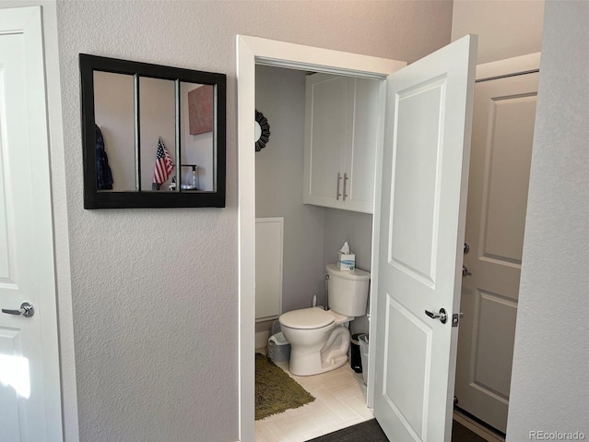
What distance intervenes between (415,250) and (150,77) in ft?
4.47

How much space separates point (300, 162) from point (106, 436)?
228 cm

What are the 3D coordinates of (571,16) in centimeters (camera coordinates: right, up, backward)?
(67, 49, -102)

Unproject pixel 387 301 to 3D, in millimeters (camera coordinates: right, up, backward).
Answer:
(501, -431, -2275)

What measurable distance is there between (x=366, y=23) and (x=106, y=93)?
4.33 ft

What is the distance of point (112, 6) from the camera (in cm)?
163

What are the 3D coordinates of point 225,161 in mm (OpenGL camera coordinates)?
(-306, 262, -1876)

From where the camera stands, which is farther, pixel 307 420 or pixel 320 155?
pixel 320 155

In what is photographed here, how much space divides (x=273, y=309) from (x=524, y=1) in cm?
258

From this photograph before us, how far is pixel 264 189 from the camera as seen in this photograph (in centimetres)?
328

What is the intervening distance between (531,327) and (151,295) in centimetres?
143

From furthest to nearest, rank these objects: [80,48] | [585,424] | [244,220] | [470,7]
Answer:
1. [470,7]
2. [244,220]
3. [80,48]
4. [585,424]

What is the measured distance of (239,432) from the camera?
2.11 metres

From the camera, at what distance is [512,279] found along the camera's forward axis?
2196 mm

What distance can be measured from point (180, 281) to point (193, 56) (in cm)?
97

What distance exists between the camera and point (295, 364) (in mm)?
3007

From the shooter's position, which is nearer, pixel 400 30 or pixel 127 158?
pixel 127 158

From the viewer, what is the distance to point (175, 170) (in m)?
1.78

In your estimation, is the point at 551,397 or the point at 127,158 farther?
the point at 127,158

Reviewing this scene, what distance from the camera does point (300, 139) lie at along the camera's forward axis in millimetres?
3380

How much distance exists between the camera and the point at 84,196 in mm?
1636

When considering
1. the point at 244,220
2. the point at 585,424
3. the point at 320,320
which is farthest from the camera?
the point at 320,320

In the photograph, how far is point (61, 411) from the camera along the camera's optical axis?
173 cm
